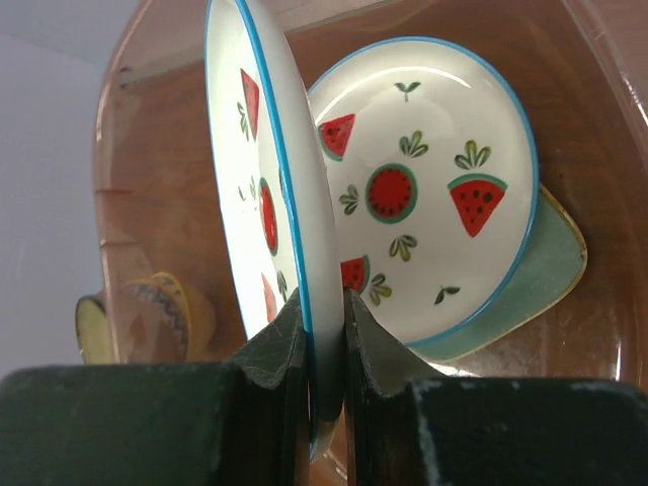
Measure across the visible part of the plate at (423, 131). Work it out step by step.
Actual size ≈ 18.0 cm
Edge pixels: (406, 38), (460, 328)
Size in the image = √((460 − 406)² + (328 − 38)²) = 295 px
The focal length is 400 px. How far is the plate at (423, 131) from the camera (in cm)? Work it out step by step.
Distance = focal length × actual size / size in the image = 400 × 18.0 / 295 = 24.4 cm
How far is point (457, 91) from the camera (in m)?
0.231
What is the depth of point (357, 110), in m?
0.279
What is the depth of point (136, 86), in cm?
29.0
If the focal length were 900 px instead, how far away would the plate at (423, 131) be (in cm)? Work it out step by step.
Distance = focal length × actual size / size in the image = 900 × 18.0 / 295 = 54.9 cm
